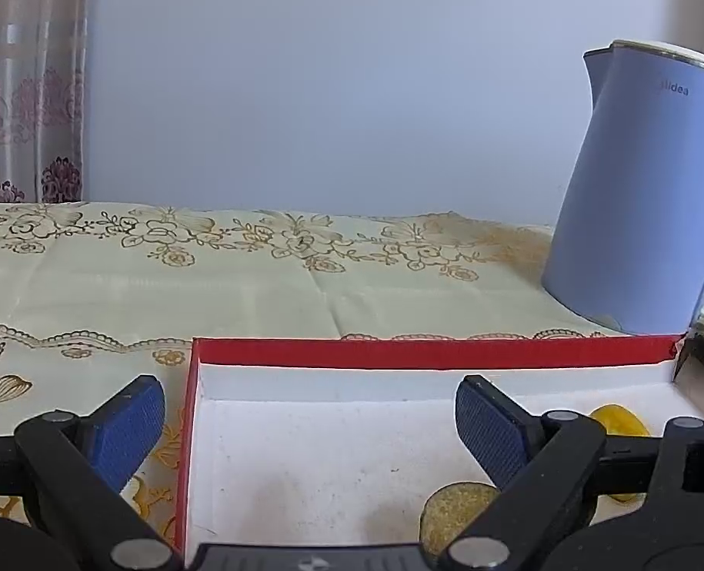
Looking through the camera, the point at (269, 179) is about 1130 millimeters away.
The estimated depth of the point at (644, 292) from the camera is 428 millimeters.
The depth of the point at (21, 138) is 1022 millimeters.
